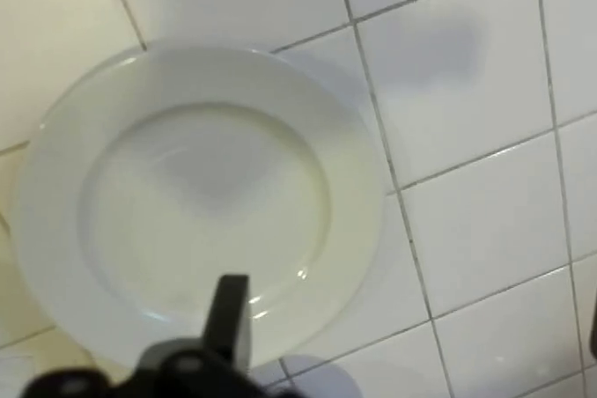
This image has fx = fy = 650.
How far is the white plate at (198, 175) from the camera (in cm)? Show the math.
True size ≈ 20.8 cm
Edges: (14, 206), (380, 206)
Size in the image = 380 − 14 = 366 px
Depth = focal length × true size ÷ size in the image = 650 × 20.8 ÷ 366 = 36.9 cm
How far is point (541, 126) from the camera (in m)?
0.41
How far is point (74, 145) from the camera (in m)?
0.34
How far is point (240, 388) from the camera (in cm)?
10.8
